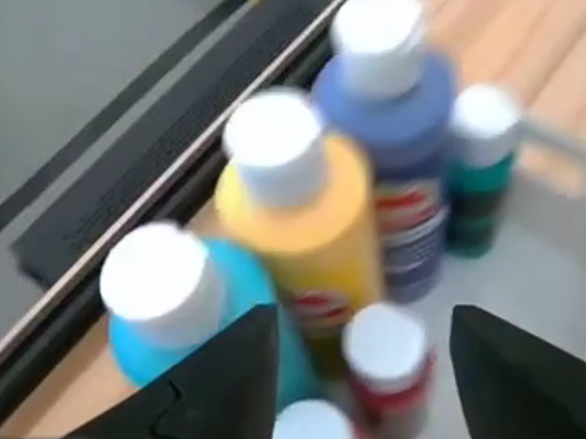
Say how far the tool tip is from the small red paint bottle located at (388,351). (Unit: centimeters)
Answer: Approx. 8.2 centimeters.
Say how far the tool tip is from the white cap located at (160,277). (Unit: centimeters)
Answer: Approx. 5.8 centimeters.
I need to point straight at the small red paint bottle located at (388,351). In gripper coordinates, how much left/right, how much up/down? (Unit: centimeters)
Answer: Right 1.3 centimeters and down 4.5 centimeters.
